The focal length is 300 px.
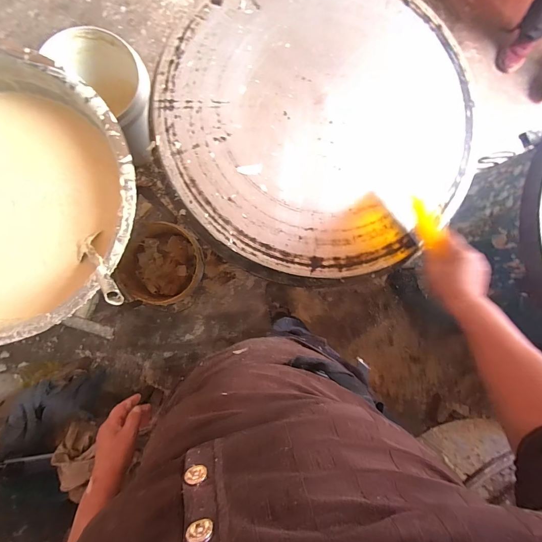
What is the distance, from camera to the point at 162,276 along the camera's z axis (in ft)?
3.462

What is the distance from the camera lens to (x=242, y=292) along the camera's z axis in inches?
49.12

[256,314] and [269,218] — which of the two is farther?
[256,314]

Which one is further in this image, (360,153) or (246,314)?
(246,314)

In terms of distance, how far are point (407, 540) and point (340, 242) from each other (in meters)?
0.456

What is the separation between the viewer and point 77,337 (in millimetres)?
1187

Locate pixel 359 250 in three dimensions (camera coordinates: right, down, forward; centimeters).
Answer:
(16.5, -4.0, 56.0)

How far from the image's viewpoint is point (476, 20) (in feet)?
4.840

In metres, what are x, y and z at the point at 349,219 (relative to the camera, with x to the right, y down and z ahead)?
(0.146, -0.097, 0.556)

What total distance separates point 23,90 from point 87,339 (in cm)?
89.6

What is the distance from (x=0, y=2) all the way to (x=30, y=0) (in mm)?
115

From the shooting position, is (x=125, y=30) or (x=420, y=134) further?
(x=125, y=30)

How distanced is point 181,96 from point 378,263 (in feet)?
1.575

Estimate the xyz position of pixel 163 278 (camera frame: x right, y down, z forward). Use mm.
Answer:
(-386, 25, 1059)

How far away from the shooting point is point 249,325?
1246 millimetres

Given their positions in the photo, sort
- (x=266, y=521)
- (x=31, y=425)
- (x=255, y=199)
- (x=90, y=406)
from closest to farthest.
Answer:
(x=266, y=521) → (x=255, y=199) → (x=31, y=425) → (x=90, y=406)

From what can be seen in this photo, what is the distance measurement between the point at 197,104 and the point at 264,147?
146 millimetres

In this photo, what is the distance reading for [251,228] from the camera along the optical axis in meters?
0.538

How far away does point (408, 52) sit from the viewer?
1.940ft

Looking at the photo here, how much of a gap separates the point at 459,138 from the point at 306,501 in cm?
68.2

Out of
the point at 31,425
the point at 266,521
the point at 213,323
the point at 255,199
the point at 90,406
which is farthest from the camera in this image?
the point at 213,323

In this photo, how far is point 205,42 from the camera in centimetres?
54.6

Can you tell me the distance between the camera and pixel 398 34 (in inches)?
23.19
